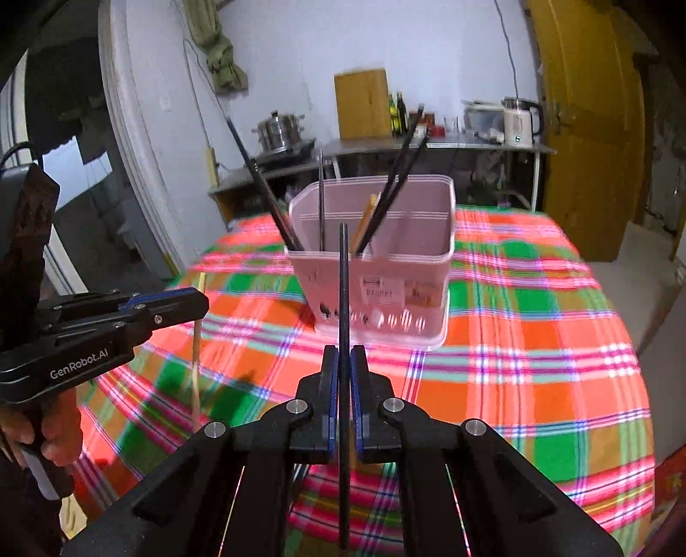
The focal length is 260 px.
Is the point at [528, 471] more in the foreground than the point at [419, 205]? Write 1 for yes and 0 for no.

1

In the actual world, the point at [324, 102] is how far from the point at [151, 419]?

67.0 inches

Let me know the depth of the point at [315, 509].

Somewhere near 5.9 inches.

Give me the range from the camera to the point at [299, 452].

2.5 inches or so.

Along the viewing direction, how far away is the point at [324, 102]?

Roughly 52.2 inches from the viewpoint.

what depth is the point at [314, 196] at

I'd estimate 10.5 inches.

